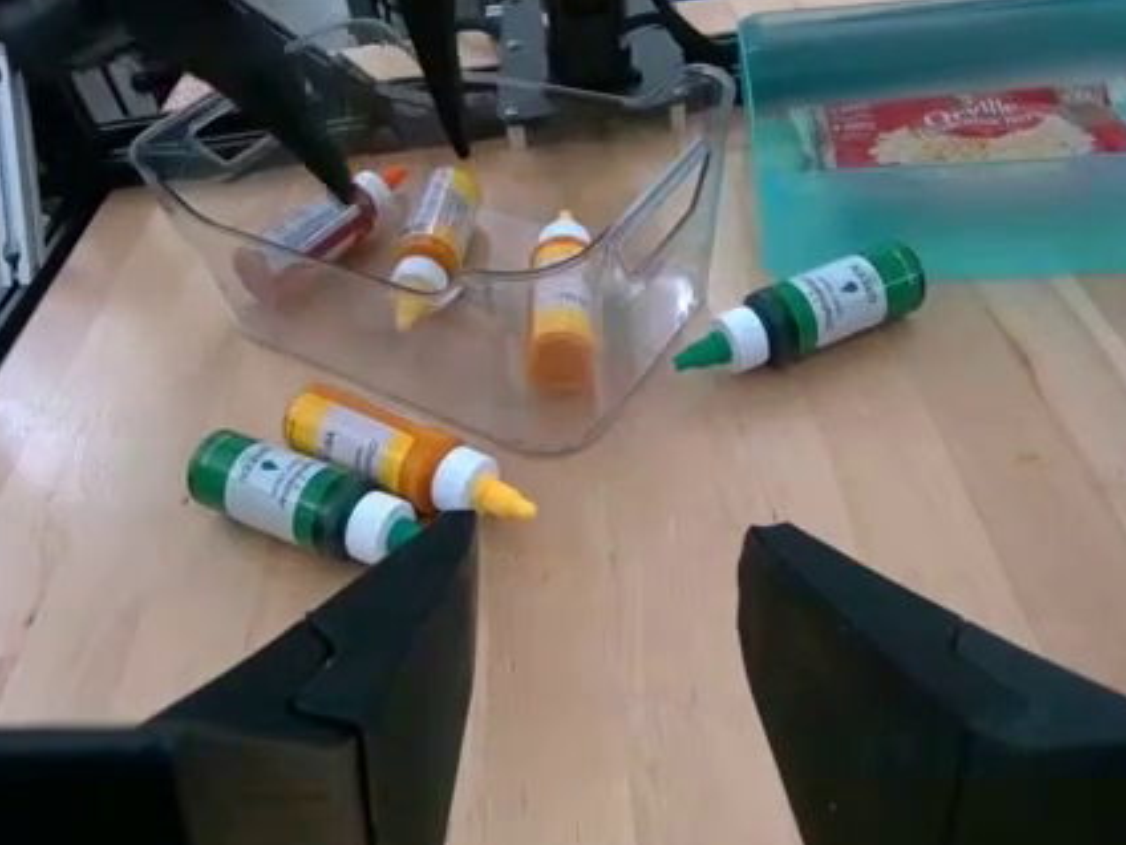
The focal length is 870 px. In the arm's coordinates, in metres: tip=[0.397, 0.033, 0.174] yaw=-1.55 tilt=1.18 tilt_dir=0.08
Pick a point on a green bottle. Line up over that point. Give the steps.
Green bottle: pixel (296, 492)
Going straight down, the gripper lands: below the image
Offset right in the image ~ -0.129 m
Offset up in the image ~ 0.156 m
Image right, in the arm's axes = (cos(yaw), sin(yaw)) = (cos(-1.55), sin(-1.55)) = (0.021, -1.000)
Image up, in the arm's axes = (-sin(yaw), cos(yaw)) = (1.000, 0.021)
Move = offset right * image right + offset up * image up = -0.129 * (0.021, -1.000) + 0.156 * (1.000, 0.021) = (0.153, 0.132) m
Target = tip + move = (0.397, 0.033) + (0.153, 0.132) = (0.550, 0.165) m
Distance to move = sqrt(0.153**2 + 0.132**2) = 0.202 m
Lined up to begin with (within 0.02 m)? 0.202 >= 0.02, so no
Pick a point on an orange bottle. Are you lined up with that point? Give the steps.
Orange bottle: pixel (402, 450)
Going straight down, the gripper lands: below the image
Offset right in the image ~ -0.087 m
Offset up in the image ~ 0.171 m
Image right, in the arm's axes = (cos(yaw), sin(yaw)) = (cos(-1.55), sin(-1.55)) = (0.021, -1.000)
Image up, in the arm's axes = (-sin(yaw), cos(yaw)) = (1.000, 0.021)
Move = offset right * image right + offset up * image up = -0.087 * (0.021, -1.000) + 0.171 * (1.000, 0.021) = (0.169, 0.091) m
Target = tip + move = (0.397, 0.033) + (0.169, 0.091) = (0.566, 0.124) m
Distance to move = sqrt(0.169**2 + 0.091**2) = 0.192 m
Lined up (within 0.02 m)? 0.192 >= 0.02, so no
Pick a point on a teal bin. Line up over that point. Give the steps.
Teal bin: pixel (1018, 195)
Going straight down, the gripper lands: below the image
Offset right in the image ~ 0.187 m
Offset up in the image ~ 0.276 m
Image right, in the arm's axes = (cos(yaw), sin(yaw)) = (cos(-1.55), sin(-1.55)) = (0.021, -1.000)
Image up, in the arm's axes = (-sin(yaw), cos(yaw)) = (1.000, 0.021)
Move = offset right * image right + offset up * image up = 0.187 * (0.021, -1.000) + 0.276 * (1.000, 0.021) = (0.280, -0.181) m
Target = tip + move = (0.397, 0.033) + (0.280, -0.181) = (0.677, -0.148) m
Distance to move = sqrt(0.280**2 + (-0.181)**2) = 0.333 m
Lined up to begin with (within 0.02 m)? 0.333 >= 0.02, so no
